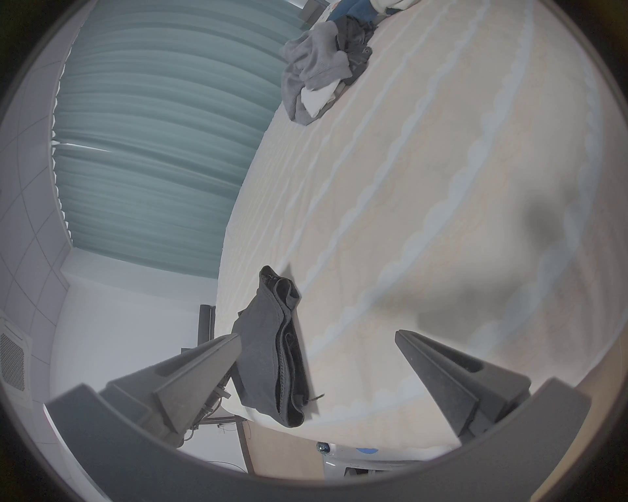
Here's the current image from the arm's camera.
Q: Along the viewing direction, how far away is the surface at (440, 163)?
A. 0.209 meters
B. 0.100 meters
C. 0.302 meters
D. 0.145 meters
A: B. 0.100 meters
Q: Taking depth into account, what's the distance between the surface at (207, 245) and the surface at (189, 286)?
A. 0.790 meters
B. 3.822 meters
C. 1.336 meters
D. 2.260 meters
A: A. 0.790 meters
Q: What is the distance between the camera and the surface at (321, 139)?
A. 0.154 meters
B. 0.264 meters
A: B. 0.264 meters
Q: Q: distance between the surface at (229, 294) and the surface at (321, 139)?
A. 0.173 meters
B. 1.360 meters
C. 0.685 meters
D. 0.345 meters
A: C. 0.685 meters
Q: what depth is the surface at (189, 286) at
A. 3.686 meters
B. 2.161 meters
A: B. 2.161 meters
